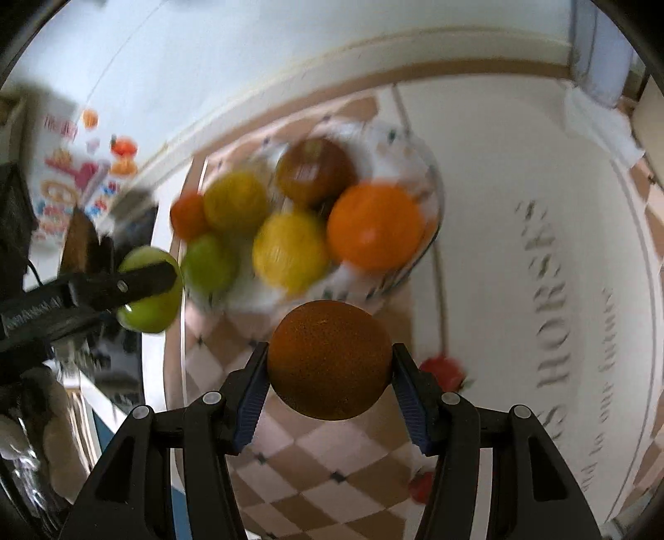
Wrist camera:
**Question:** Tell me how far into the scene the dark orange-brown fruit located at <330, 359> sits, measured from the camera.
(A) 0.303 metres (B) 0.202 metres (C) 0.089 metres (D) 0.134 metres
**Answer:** C

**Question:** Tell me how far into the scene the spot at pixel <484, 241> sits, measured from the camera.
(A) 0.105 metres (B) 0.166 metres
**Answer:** B

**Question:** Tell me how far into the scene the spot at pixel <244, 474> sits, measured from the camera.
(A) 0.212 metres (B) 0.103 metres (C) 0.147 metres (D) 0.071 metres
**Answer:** A

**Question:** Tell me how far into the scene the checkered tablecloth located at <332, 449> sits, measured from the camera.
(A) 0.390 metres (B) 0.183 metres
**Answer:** B

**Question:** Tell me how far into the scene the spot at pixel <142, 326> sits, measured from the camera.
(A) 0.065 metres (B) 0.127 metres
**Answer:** B

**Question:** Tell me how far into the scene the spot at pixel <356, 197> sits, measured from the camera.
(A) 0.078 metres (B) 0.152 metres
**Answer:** B

